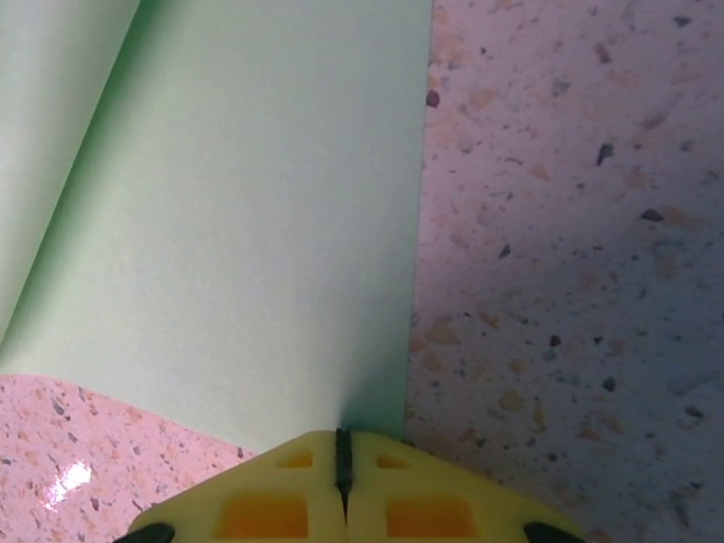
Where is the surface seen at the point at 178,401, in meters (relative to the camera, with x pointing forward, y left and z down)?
(0.109, 0.036, 0.025)

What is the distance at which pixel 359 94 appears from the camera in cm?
7.7

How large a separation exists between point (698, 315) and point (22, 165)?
0.10 meters

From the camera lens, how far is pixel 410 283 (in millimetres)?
82

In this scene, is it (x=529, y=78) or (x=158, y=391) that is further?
(x=158, y=391)

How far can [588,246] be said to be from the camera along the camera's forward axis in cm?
7.0

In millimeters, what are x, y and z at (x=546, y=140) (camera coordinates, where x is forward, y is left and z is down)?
(69, -22, -16)

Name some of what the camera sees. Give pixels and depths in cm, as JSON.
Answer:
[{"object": "table", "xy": [625, 191], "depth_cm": 6.7}, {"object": "sheet", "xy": [266, 191], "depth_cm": 8.7}]

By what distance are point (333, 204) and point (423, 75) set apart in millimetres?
22

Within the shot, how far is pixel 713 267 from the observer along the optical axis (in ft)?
0.21

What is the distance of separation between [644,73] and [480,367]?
0.04 metres

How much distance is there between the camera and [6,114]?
0.09 m

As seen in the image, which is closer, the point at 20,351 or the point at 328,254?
the point at 328,254

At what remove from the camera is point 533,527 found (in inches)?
2.48

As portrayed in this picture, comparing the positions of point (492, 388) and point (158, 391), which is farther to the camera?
point (158, 391)

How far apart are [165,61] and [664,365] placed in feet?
0.27

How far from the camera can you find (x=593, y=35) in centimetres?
6.4

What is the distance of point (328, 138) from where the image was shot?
8.1cm
